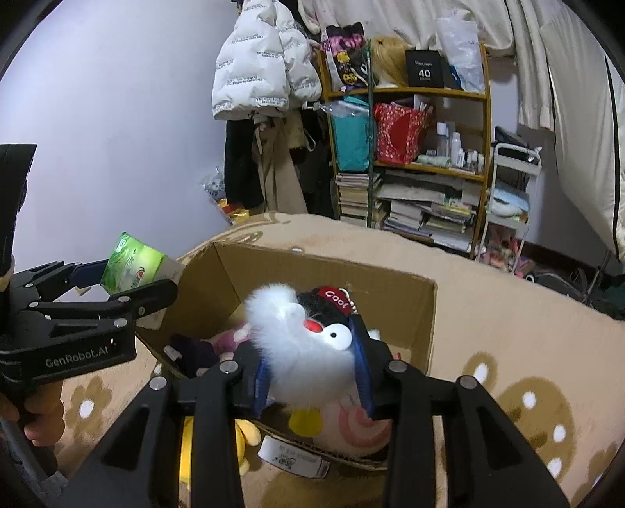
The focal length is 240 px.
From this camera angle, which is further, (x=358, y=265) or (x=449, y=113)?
(x=449, y=113)

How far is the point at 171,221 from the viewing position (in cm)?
111.2

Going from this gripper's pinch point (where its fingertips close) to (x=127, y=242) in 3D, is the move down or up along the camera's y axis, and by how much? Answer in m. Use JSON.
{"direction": "up", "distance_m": 0.050}

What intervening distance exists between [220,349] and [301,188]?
3.431ft

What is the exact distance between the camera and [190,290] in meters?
0.250

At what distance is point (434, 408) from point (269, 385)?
0.215ft

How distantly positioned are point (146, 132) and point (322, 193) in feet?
3.201

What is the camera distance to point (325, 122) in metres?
1.086

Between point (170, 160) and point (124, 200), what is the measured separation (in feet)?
1.020

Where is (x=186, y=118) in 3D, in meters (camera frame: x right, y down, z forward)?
(-0.646, -0.731, 0.972)

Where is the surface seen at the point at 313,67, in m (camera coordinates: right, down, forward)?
(0.009, -0.800, 0.773)

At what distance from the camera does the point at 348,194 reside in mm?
1074

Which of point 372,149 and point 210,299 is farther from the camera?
point 372,149

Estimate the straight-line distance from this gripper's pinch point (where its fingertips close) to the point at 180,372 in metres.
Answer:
0.109

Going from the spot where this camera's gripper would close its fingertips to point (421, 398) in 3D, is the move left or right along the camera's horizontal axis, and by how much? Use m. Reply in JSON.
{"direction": "right", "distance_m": 0.032}

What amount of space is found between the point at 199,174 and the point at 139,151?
0.368 meters

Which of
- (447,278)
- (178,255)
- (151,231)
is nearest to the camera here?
(447,278)

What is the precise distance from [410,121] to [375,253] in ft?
2.257

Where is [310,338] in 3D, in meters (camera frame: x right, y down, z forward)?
(0.000, 0.032, 0.093)

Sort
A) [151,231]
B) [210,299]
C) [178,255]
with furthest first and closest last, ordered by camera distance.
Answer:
[178,255] → [151,231] → [210,299]

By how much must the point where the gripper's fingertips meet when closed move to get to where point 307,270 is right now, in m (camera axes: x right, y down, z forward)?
(-0.005, -0.025, 0.103)

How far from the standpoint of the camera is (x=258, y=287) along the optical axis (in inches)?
11.30

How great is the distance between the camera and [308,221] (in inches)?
21.58

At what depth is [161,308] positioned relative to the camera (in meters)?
0.133

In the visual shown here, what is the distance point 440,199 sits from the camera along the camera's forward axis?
35.54 inches

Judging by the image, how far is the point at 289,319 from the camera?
0.308ft

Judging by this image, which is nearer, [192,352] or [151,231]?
[192,352]
